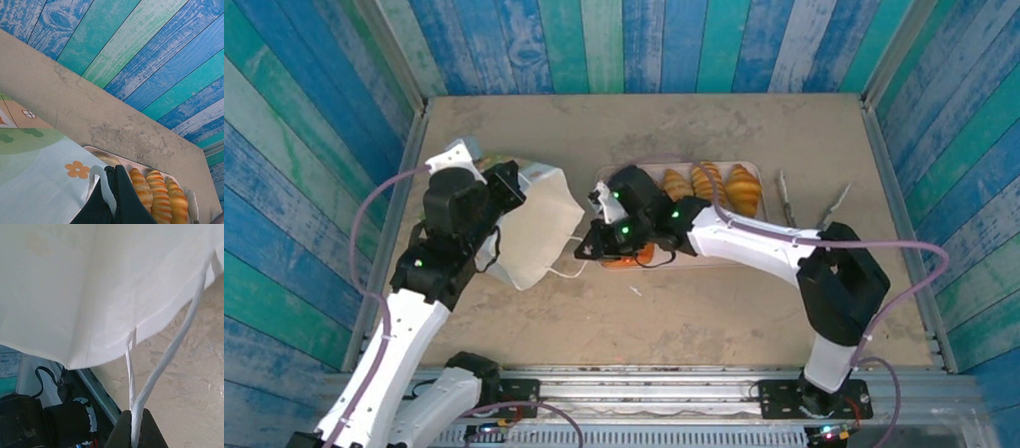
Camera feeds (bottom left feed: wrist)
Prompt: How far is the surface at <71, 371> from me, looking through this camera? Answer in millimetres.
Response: 428 mm

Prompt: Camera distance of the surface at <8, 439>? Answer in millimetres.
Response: 288 mm

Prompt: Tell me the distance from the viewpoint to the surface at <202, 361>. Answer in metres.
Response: 0.228 m

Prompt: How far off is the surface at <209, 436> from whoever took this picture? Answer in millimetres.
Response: 224 mm

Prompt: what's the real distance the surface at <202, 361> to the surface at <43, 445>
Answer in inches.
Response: 8.1 in

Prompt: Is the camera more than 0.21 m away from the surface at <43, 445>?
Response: yes

